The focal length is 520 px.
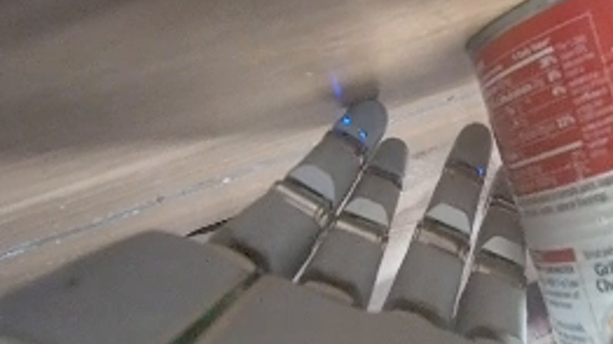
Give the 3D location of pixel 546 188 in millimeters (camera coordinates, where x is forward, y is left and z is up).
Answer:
(124, -62, -4)

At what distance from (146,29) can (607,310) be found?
113 millimetres

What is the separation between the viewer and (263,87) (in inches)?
5.18

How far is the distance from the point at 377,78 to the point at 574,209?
66 mm

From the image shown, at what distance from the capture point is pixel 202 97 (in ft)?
0.412

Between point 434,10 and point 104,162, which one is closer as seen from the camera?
point 434,10

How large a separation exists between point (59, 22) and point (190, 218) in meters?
0.323

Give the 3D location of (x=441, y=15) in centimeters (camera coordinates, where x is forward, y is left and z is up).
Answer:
(11.5, -3.1, 3.3)

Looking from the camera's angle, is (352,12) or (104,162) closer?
(352,12)

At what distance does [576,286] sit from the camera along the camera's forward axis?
122 millimetres

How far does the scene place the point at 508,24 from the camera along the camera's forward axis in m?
0.125

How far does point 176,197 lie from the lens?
0.900 feet

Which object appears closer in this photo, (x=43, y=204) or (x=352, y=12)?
(x=352, y=12)

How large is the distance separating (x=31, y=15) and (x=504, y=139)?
106 mm

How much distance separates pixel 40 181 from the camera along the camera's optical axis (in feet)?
0.521

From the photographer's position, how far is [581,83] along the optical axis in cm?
11.3

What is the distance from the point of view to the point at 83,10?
7.6 centimetres
